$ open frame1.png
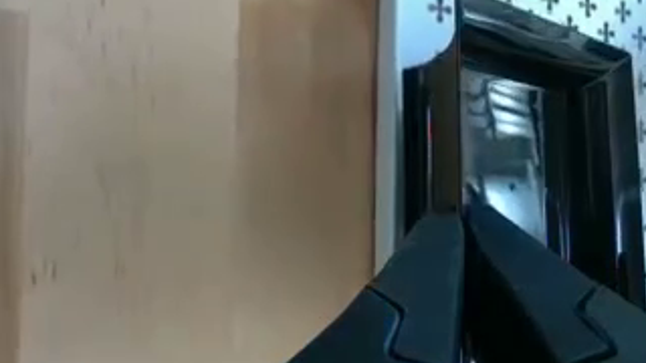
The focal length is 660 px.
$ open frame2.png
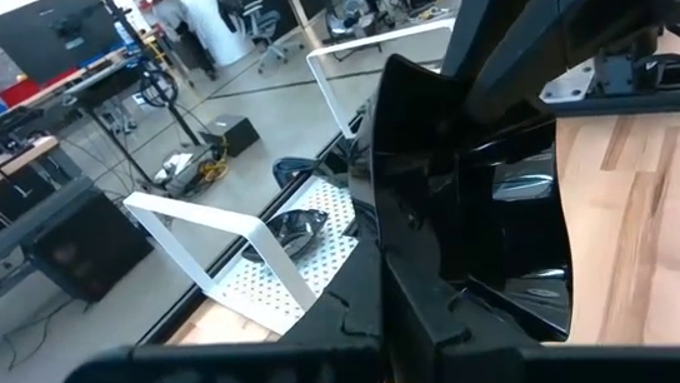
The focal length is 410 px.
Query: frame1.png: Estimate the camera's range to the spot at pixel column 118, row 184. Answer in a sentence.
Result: In camera coordinates, the spot at pixel column 118, row 184 has a depth of 6.0 inches.
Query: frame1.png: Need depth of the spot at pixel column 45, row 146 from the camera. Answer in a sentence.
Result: The camera is separated from the spot at pixel column 45, row 146 by 5.8 inches.
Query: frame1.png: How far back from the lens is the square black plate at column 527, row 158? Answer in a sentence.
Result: The square black plate at column 527, row 158 has a depth from the camera of 6.2 inches.
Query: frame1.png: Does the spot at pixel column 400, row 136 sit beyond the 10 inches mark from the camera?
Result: No
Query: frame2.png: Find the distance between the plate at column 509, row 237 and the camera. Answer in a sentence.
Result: From where the picture was taken, the plate at column 509, row 237 is about 5.6 inches away.
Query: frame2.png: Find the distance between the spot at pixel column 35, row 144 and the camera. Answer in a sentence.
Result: Relative to the camera, the spot at pixel column 35, row 144 sits at a depth of 93.5 inches.
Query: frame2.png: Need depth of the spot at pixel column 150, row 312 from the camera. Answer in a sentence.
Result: From the lens, the spot at pixel column 150, row 312 is about 81.1 inches away.
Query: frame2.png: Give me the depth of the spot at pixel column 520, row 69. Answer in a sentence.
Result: Along the camera's viewing axis, the spot at pixel column 520, row 69 is 4.8 inches out.
